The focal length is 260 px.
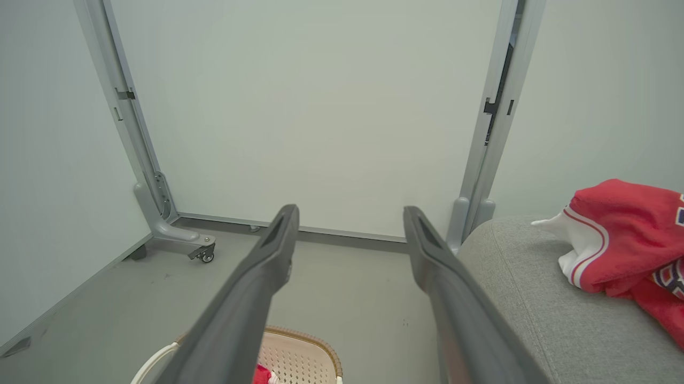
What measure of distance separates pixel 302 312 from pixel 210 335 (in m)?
0.668

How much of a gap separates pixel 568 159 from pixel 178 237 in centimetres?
110.4

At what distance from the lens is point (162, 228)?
0.805 metres

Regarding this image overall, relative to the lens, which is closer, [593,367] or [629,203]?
[593,367]

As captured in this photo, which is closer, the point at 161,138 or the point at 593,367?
the point at 593,367

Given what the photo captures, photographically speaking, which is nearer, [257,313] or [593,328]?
[257,313]

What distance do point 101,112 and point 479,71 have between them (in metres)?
0.919

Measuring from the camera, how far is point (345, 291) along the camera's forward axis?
720 mm

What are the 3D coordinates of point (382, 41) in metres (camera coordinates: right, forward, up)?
(0.091, 0.587, 0.340)

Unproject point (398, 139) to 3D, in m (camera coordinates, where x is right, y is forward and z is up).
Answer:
(0.147, 0.681, 0.136)

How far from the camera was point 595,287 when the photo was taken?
10.52 inches

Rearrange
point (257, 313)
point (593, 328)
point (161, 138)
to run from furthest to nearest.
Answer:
point (161, 138) > point (593, 328) > point (257, 313)

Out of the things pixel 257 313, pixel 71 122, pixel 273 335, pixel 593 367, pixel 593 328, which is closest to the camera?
pixel 257 313

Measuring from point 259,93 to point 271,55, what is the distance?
0.101 meters

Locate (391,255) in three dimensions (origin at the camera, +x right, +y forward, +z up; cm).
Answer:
(16.1, 85.2, -20.9)

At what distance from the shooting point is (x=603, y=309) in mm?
262

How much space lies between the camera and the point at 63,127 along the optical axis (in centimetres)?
55.4

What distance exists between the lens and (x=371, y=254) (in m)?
0.852

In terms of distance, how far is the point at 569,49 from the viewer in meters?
0.529

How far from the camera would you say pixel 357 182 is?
0.758 meters

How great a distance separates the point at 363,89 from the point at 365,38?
4.38 inches

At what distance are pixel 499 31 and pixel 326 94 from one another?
0.403m

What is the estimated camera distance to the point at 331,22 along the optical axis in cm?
58.7
